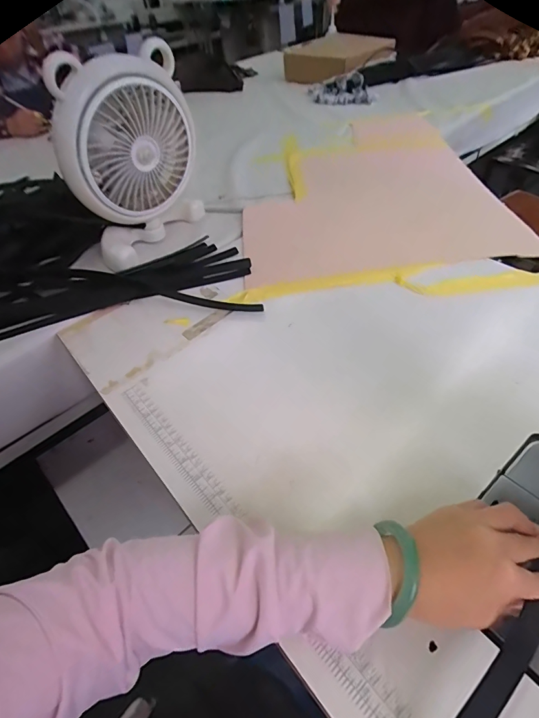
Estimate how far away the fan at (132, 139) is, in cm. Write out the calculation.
Edges: (104, 55), (134, 266)
Actual span ≈ 33.1 cm
Span in the image = sqrt((134 - 104)^2 + (266 - 55)^2) = 213 px
Focal length ≈ 400 px
Distance from the camera = focal length * actual span / span in the image = 400 * 33.1 / 213 = 62.2 cm
